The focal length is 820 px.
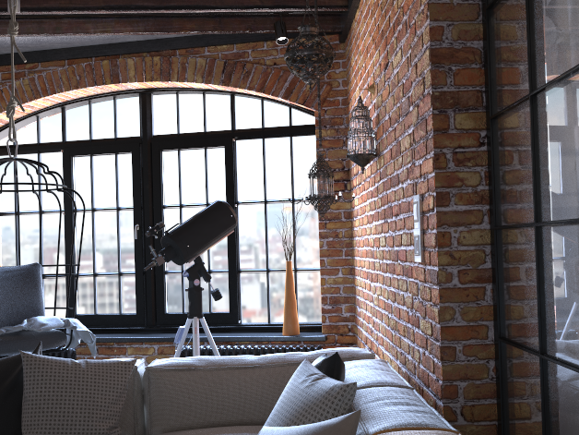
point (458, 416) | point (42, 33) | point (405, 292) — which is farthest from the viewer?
point (42, 33)

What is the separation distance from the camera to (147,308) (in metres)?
6.43

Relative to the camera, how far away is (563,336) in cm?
215

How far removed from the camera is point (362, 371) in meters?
3.21

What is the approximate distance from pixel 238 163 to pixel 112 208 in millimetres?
38101

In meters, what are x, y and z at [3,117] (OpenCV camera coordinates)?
(-2.27, -0.79, 6.62)

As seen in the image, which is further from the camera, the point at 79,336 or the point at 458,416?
the point at 79,336

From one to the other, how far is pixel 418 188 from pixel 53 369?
5.39 feet

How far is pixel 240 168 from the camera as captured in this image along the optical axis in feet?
146

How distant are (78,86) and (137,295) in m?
1.66

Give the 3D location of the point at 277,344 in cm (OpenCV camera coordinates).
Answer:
(-9, 91, 588)

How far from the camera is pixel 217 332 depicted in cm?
622

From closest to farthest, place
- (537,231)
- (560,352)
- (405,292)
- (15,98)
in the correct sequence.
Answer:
(560,352), (537,231), (405,292), (15,98)

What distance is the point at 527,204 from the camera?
242 cm

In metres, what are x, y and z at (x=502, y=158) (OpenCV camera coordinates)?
(0.70, -0.19, 2.67)

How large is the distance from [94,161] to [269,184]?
933 centimetres

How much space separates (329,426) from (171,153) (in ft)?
140

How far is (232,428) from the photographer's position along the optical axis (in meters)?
3.36

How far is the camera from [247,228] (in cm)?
4444

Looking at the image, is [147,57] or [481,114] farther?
[147,57]

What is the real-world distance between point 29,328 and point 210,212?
1.28m

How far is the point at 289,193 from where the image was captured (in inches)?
1746

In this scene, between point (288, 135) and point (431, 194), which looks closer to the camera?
point (431, 194)
